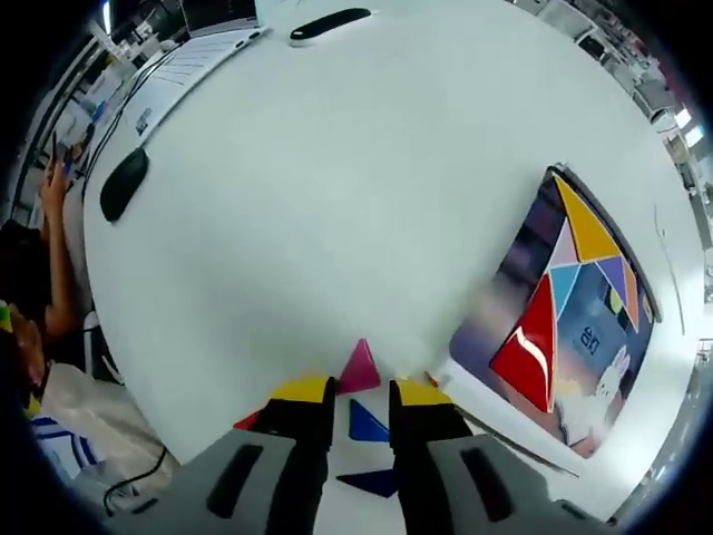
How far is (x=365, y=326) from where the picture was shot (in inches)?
5.01

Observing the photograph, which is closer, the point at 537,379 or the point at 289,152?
the point at 537,379

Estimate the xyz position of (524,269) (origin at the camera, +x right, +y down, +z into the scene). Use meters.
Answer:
(0.089, 0.000, 0.105)

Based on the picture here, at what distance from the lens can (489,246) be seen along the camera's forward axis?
12.6cm

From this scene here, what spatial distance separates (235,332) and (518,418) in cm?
18.1

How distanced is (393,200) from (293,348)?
0.348 ft

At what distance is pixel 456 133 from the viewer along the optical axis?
13.9 cm

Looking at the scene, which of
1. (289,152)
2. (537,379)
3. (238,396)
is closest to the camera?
(537,379)

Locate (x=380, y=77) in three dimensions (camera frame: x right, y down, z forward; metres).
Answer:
(0.017, -0.166, 0.153)

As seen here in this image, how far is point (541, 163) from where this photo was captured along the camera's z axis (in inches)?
5.14

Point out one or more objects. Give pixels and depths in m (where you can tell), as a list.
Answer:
- pattern sheet (568, 323)
- blue triangle (364, 422): 0.119 m

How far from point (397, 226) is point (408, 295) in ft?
0.131

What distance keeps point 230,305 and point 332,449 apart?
116 millimetres

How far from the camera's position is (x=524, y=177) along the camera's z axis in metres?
0.130

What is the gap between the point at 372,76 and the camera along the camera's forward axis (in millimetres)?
154

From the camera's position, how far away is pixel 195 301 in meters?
0.139

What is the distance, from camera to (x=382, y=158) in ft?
0.460

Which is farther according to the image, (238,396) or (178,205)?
(178,205)
